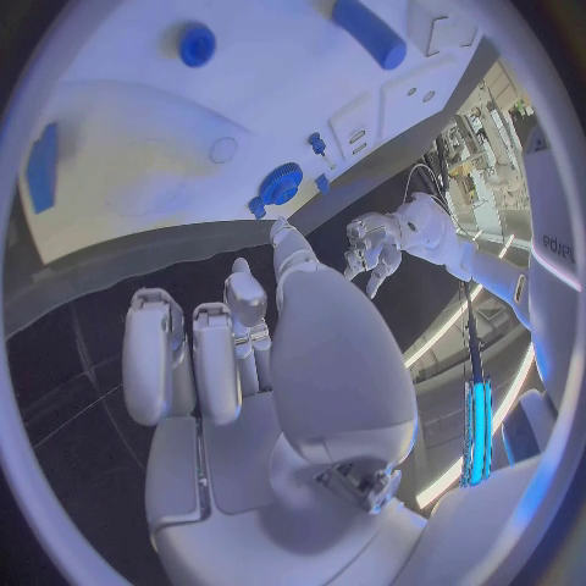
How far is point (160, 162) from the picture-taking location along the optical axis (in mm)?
79

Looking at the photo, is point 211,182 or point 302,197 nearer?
point 211,182

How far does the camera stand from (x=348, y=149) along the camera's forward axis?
0.19m

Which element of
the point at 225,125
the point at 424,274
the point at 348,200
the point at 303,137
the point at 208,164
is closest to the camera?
the point at 225,125

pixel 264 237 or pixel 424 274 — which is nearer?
pixel 264 237

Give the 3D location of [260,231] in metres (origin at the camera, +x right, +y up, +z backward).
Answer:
(-0.061, 0.113, -0.367)

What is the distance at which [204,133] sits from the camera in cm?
8.3

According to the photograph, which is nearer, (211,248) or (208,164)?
(208,164)

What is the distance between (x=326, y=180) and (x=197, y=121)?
22.2cm

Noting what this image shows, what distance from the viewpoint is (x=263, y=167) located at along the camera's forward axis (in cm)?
15.7

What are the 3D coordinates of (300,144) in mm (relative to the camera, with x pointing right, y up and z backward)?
(15, 128, -151)

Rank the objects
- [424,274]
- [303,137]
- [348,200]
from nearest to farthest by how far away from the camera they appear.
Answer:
1. [303,137]
2. [348,200]
3. [424,274]

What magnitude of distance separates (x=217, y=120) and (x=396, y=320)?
1.43 metres

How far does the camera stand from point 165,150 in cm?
7.4

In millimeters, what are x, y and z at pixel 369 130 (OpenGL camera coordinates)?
(107, 169, -159)

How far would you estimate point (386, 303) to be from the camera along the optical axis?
1118mm

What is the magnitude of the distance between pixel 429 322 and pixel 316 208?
1.41 meters

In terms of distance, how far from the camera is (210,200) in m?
0.15

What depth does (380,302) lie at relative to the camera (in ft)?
3.67

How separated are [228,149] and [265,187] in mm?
76

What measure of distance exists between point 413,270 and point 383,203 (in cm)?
65.0

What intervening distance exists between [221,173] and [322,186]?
178 mm

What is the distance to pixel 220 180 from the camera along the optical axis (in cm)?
13.6
